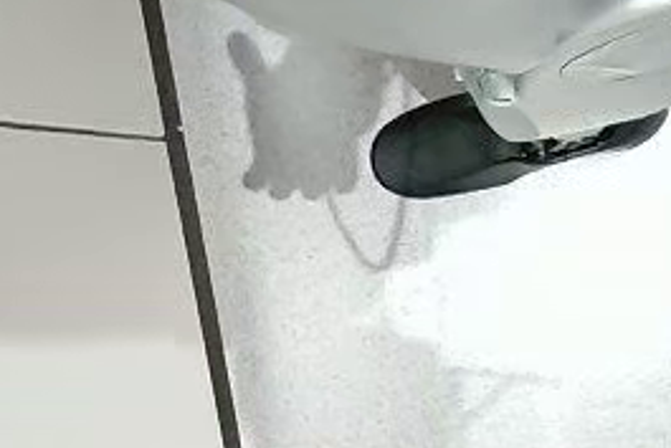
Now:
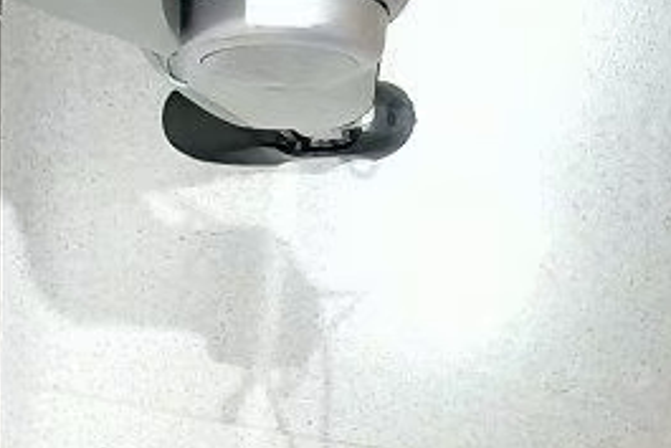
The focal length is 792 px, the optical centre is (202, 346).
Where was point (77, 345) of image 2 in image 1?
[327, 432]
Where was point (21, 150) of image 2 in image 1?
[228, 249]
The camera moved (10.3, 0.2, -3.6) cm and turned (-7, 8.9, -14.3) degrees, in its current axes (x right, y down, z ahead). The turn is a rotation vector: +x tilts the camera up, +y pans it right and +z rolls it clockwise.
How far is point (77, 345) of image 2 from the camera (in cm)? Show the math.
In image 1: (327, 432)
Lens distortion: small
With the camera's turn undone = (327, 432) rotated by (7, -8.9, 14.3) degrees = (191, 348)
Disparity in x = 191 - 77 = 114 px
Pixels from centre = 191 - 202 = -11 px
Depth = (focal length * move right - pixels from centre * move ahead) / disparity = (792 * 10.3 - (-11) * (-3.6)) / 114 = (8157.6 - 39.6) / 114 = 8118 / 114 = 71.2 cm
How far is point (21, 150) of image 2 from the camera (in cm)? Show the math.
In image 1: (228, 249)
Lens distortion: small
With the camera's turn undone = (228, 249) rotated by (7, -8.9, 14.3) degrees = (141, 143)
Disparity in x = 141 - 21 = 120 px
Pixels from centre = 141 - 202 = -61 px
Depth = (focal length * move right - pixels from centre * move ahead) / disparity = (792 * 10.3 - (-61) * (-3.6)) / 120 = (8157.6 - 219.6) / 120 = 7938 / 120 = 66.2 cm
